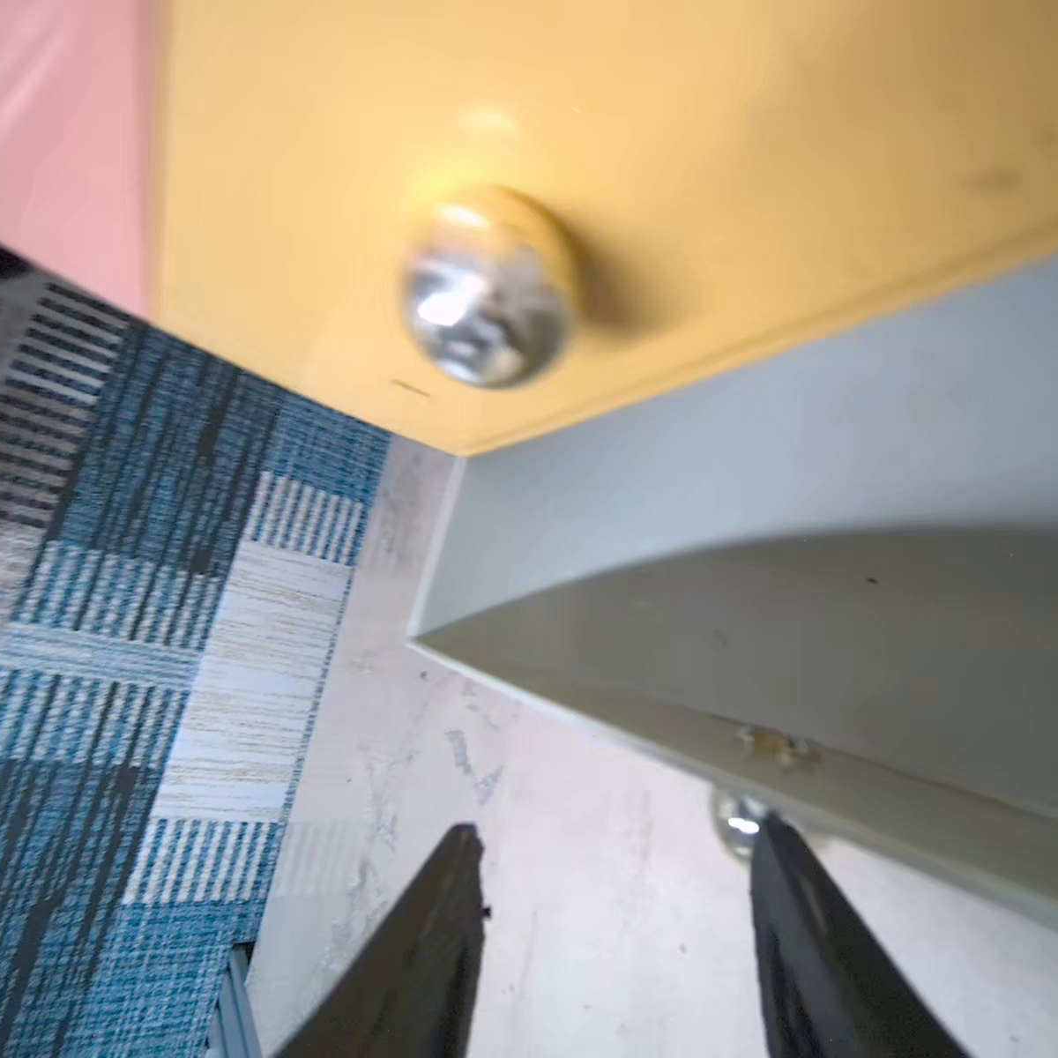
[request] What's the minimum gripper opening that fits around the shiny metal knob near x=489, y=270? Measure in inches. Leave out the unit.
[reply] 0.7
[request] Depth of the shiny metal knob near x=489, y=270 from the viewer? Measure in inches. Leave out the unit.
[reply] 2.5
